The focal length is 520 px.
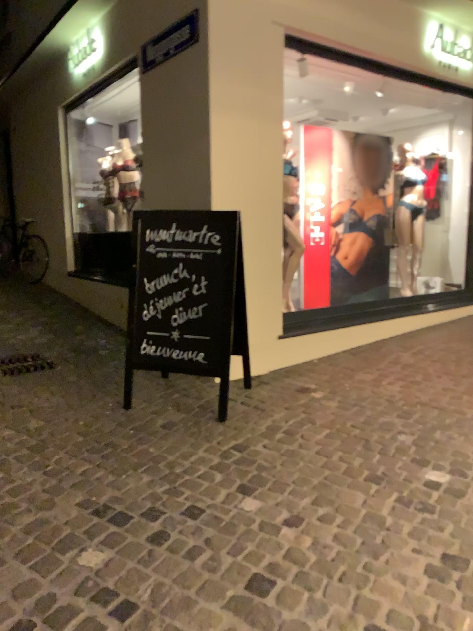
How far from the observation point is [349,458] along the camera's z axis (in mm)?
2588

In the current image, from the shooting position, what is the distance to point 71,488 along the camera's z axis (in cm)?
234

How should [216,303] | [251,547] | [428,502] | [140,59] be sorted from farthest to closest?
1. [140,59]
2. [216,303]
3. [428,502]
4. [251,547]

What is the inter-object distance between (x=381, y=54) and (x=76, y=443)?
3.93 m

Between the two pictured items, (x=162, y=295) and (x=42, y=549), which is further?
(x=162, y=295)

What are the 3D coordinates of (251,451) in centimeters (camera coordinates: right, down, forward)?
(8, 74, 269)

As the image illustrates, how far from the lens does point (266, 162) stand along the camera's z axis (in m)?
3.78

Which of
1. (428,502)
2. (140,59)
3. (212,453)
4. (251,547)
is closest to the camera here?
(251,547)

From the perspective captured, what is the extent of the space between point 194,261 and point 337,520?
1.65 m

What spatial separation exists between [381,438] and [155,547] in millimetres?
1408

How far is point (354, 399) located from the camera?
3.40m

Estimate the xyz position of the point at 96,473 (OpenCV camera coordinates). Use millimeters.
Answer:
(-667, 788, 2467)

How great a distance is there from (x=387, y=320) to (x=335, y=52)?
238 centimetres

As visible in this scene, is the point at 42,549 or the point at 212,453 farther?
the point at 212,453

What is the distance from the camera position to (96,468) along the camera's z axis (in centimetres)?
252

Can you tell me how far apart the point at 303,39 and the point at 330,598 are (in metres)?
3.71

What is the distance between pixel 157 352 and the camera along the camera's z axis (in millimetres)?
3172

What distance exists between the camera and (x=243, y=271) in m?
3.74

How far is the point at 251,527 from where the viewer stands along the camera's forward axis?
6.70 ft

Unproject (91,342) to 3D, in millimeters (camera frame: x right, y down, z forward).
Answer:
(-1299, 306, 4637)

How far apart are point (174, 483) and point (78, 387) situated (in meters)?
1.49

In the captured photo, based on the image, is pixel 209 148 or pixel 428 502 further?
pixel 209 148

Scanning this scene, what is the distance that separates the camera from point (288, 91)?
493 cm
